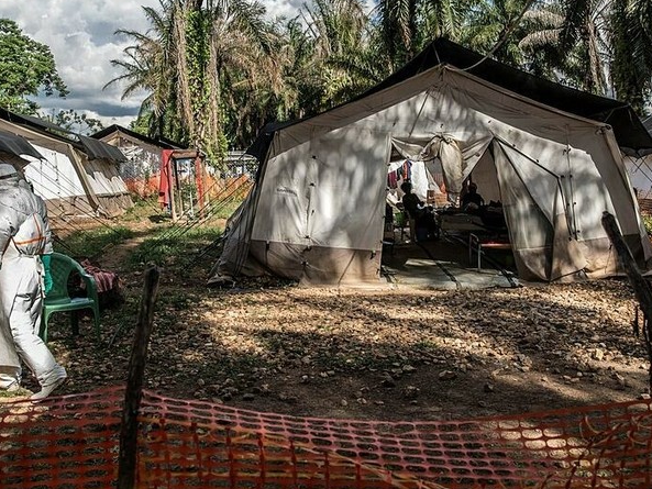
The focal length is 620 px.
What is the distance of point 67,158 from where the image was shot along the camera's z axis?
21995 millimetres

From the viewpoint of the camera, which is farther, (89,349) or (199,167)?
(199,167)

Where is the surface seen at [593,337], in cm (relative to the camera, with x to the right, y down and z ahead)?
(289, 100, 670)

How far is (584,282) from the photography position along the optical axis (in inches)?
377

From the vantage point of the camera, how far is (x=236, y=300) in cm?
887

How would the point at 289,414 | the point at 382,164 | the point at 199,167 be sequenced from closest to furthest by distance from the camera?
the point at 289,414 < the point at 382,164 < the point at 199,167

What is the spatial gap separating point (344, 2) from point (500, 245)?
10.3 metres

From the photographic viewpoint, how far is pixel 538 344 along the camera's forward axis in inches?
257

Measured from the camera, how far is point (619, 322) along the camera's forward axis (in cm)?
726

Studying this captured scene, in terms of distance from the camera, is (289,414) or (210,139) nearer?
(289,414)

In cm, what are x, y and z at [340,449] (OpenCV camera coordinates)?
(8, 107, 333)

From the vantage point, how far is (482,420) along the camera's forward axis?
11.0 feet

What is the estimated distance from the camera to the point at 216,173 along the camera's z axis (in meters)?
22.1

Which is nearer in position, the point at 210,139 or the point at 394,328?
the point at 394,328

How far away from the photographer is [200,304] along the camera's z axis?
860 cm

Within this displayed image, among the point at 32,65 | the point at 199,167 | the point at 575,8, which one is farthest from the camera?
the point at 32,65

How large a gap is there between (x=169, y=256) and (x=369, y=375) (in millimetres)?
7636

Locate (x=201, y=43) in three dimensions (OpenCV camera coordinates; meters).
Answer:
(-3.92, -6.39, 19.33)

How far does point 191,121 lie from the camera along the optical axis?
20111 millimetres

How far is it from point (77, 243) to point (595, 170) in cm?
1163

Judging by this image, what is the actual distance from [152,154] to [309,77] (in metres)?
10.1

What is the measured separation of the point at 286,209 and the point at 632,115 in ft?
19.0

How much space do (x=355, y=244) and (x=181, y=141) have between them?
101 ft
